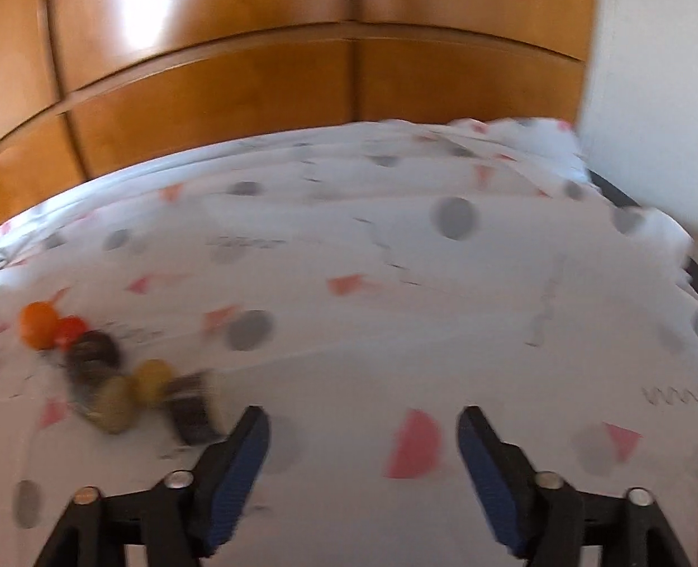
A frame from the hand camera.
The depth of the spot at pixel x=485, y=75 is 38.9 centimeters.
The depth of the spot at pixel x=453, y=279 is 22.2 centimeters.
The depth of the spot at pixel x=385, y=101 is 40.3 centimeters.
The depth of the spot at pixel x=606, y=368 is 16.0 centimeters.
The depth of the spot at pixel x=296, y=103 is 38.6 centimeters.
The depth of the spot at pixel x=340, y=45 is 34.6 centimeters.
